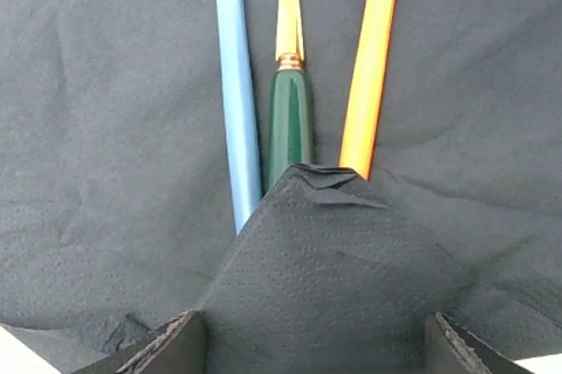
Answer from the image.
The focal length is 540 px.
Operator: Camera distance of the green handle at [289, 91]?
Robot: I'd say 14.9 cm.
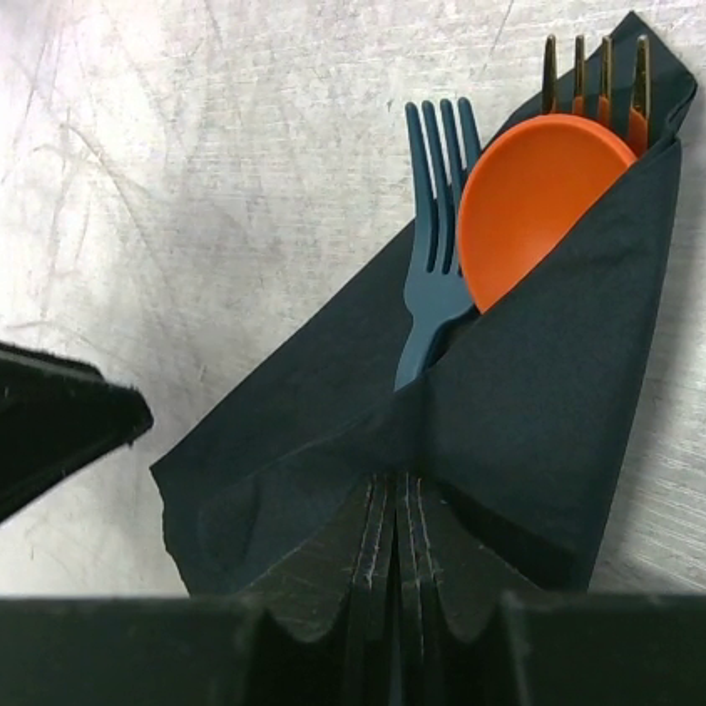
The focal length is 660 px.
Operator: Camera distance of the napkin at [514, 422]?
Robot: I'd say 13.2 cm.
